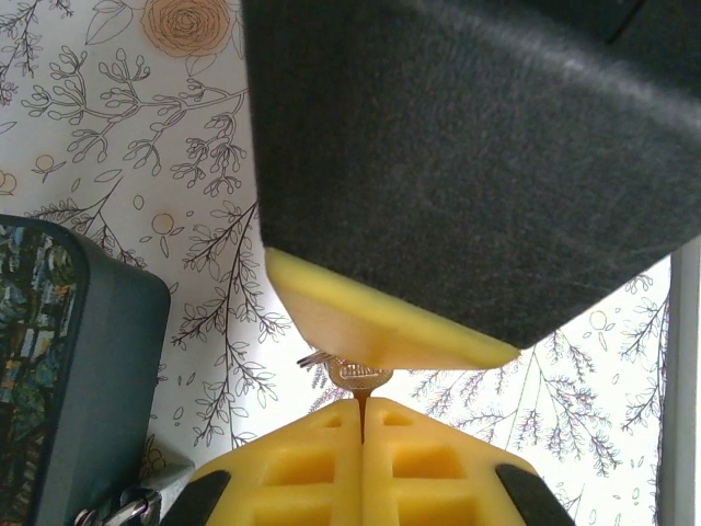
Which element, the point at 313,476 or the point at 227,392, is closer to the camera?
the point at 313,476

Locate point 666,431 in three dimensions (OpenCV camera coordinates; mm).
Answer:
(145, 78, 197)

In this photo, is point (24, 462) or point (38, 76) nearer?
point (24, 462)

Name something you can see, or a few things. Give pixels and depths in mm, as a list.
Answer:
- key [356, 376]: 92 mm

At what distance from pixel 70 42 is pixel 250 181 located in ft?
0.330

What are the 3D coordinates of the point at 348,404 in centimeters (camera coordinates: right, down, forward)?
(-0.1, 2.9, 8.6)

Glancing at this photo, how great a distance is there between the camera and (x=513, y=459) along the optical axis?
0.065 meters

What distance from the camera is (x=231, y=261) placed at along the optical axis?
181 millimetres

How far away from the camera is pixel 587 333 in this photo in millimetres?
199

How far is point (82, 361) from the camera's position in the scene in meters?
0.102

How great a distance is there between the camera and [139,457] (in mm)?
160

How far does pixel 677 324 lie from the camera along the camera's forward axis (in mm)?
206

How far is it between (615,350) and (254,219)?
0.177 m

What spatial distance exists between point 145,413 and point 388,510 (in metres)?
0.136

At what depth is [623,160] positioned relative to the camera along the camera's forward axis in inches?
1.37

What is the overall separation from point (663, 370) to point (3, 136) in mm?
313

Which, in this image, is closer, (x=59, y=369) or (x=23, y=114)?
(x=59, y=369)

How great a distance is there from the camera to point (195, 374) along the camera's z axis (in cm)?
17.2
